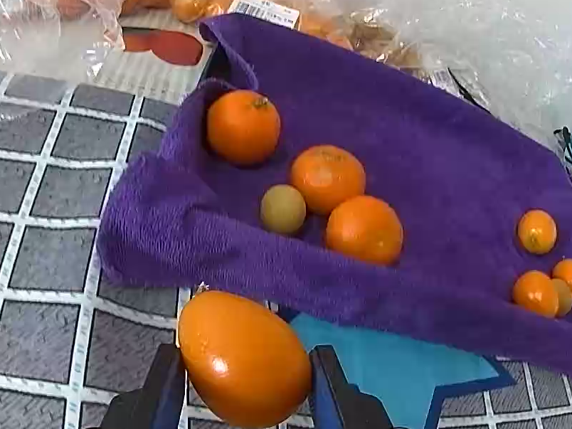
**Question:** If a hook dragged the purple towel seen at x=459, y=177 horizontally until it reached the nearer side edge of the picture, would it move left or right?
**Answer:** right

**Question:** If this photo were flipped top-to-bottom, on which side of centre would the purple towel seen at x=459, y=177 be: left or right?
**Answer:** right

